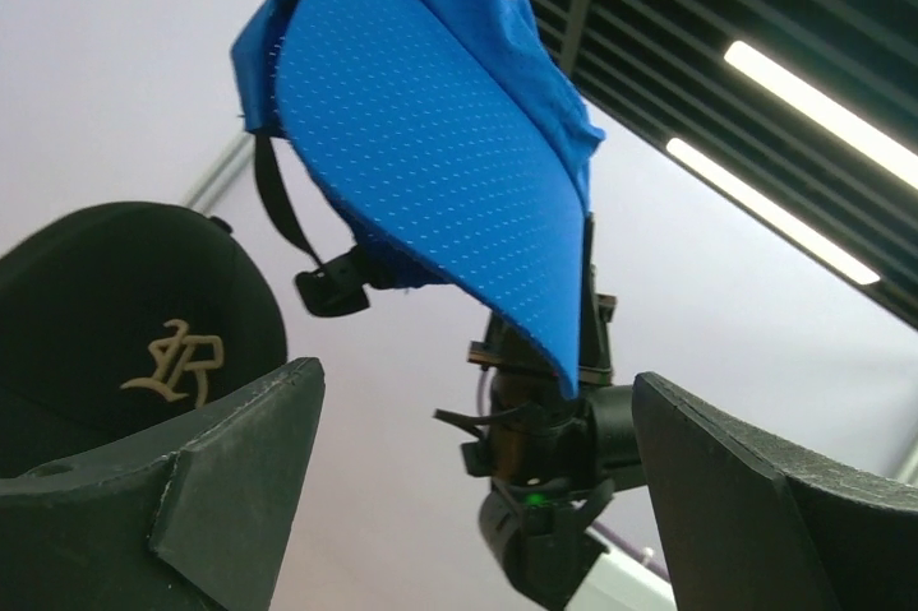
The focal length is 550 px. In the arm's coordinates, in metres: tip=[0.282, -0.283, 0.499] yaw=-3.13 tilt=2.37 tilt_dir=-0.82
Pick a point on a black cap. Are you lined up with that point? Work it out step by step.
Black cap: at (116, 323)
Going straight down, the gripper lands at: (475, 378)
Offset right in the picture ≈ -0.162 m
Offset up in the picture ≈ 0.112 m
Picture right, in the arm's axes = (cos(yaw), sin(yaw)) = (cos(-3.13), sin(-3.13)) = (-1.000, -0.012)
Picture up, in the arm's axes = (-sin(yaw), cos(yaw)) = (0.012, -1.000)
Move = offset right × picture right + offset up × picture up = -0.162 × (-1.000, -0.012) + 0.112 × (0.012, -1.000) = (0.163, -0.110) m
Goal = tip + move = (0.282, -0.283) + (0.163, -0.110) = (0.445, -0.393) m
Length of the move = √(0.163² + (-0.110)²) = 0.197 m
Lined up (within 0.02 m)? 0.197 ≥ 0.02, so no
